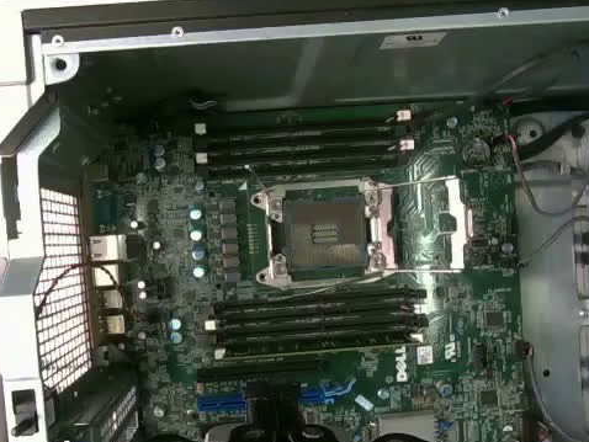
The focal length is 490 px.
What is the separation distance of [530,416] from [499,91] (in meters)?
0.239

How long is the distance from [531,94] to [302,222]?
18.9 centimetres

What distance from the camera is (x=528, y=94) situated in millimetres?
366

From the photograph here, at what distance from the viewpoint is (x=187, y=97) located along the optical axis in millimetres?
319

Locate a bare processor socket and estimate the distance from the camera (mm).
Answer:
(322, 233), 354 mm

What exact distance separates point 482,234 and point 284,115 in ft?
0.558

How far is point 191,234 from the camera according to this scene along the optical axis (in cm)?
33.9

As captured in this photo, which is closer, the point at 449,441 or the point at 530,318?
the point at 449,441

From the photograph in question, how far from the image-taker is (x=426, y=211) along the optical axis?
0.363 metres

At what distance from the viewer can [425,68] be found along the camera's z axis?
11.73 inches

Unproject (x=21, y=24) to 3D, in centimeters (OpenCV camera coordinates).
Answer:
(-11.2, -8.1, 19.4)

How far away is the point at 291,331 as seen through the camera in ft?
1.143

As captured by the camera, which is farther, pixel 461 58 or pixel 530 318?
pixel 530 318

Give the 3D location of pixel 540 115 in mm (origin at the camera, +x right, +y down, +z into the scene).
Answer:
(189, -81, 394)

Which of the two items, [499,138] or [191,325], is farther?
[499,138]

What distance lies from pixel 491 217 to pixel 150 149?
25.4 cm

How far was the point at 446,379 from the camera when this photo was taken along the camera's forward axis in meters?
0.361

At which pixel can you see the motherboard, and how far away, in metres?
(356,256), 0.355 metres

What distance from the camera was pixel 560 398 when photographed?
0.385 metres
